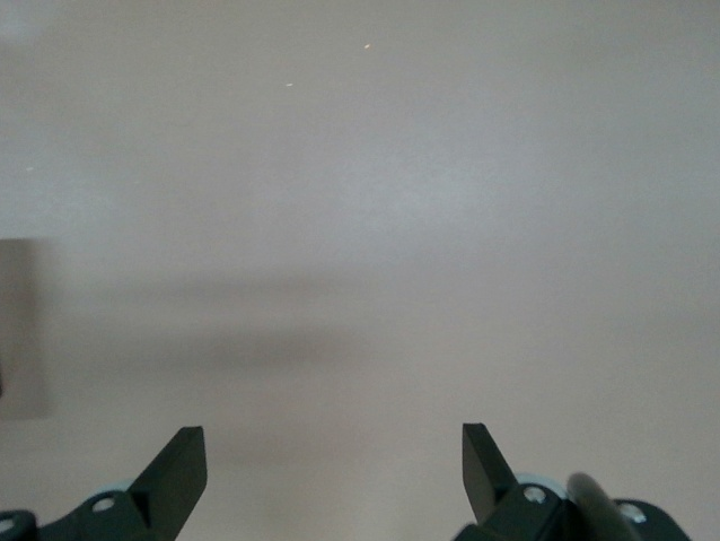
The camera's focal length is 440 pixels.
Estimate the camera's range to the surface at (462, 333). Answer in mm. A rough figure will do. Spell it out.

six hundred seven millimetres

Estimate the camera's range to the surface at (545, 90). Answer in mm. A rough figure will do. Spell it out.

five hundred seventy-seven millimetres

Estimate the camera's range to the surface at (640, 349). Answer in mm. A rough figure will do. Spell it out.

six hundred thirteen millimetres

Estimate the camera's range to the surface at (222, 116). Answer in mm. A rough figure will do. Spell it out.

five hundred seventy-five millimetres

Estimate the camera's range to the surface at (328, 317). Answer in mm. A rough figure will do. Spell it out.

six hundred two millimetres

Estimate the camera's range to the surface at (704, 468). Answer in mm. A rough figure will do. Spell it out.

six hundred thirty-two millimetres

What distance is the surface at (362, 515) from the camera at in mm? A rough figure will do. Spell it out.

six hundred thirty-one millimetres

What's the length of the vector from the surface at (222, 116) to the surface at (704, 468) in mm? A rough figure will do. Spell it out.

eight hundred forty-seven millimetres

